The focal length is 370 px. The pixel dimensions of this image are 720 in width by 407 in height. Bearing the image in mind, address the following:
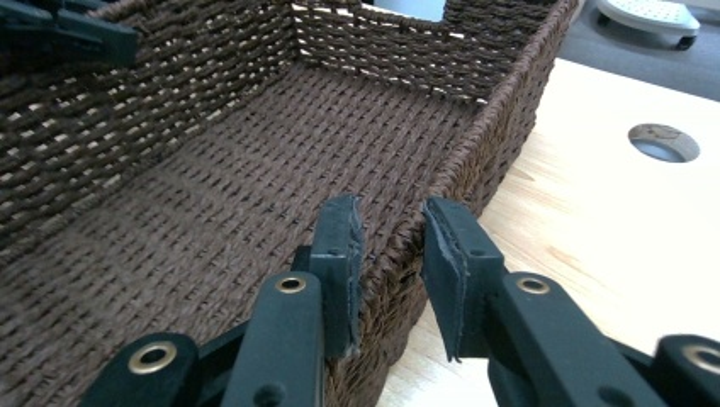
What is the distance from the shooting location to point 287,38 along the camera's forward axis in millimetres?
373

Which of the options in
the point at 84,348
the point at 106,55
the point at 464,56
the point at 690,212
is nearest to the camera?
the point at 84,348

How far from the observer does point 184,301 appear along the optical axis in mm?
209

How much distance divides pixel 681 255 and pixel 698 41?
1.833 metres

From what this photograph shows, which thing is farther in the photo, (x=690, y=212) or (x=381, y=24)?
(x=381, y=24)

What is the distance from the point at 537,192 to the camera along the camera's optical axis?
27.2cm

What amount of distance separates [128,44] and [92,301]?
0.521ft

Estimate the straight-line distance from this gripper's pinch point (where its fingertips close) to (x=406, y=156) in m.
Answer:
0.184

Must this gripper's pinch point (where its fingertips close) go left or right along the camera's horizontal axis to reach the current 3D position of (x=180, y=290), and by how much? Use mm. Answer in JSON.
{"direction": "left", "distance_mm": 113}

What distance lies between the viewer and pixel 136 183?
0.913 feet

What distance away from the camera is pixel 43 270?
230mm

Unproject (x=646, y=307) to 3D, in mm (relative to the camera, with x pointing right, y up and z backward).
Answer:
(164, -60, -210)

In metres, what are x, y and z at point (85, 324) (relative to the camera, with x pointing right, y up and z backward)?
(-0.151, -0.067, -0.203)

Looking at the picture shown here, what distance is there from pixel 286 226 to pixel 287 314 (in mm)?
188

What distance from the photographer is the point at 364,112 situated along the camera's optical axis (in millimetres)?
333

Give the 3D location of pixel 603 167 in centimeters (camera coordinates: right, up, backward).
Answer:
(19.0, 2.8, -28.5)

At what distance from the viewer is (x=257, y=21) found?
33.7 cm

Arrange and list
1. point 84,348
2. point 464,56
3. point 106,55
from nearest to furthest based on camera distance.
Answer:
point 84,348 → point 106,55 → point 464,56

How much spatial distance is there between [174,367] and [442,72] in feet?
1.052

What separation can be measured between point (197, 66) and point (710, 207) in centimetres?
39.8

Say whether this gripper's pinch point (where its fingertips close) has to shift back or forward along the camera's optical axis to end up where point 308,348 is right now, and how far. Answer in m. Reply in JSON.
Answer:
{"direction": "back", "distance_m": 0.059}

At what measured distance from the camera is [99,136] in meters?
0.263

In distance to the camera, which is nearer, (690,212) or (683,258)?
(683,258)

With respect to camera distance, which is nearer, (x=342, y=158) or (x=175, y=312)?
(x=175, y=312)

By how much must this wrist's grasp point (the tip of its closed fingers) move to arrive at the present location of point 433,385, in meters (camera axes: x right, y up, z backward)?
(0.030, -0.088, -0.078)

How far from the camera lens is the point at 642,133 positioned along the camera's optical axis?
1.017ft

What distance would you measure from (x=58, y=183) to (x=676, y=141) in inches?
18.52
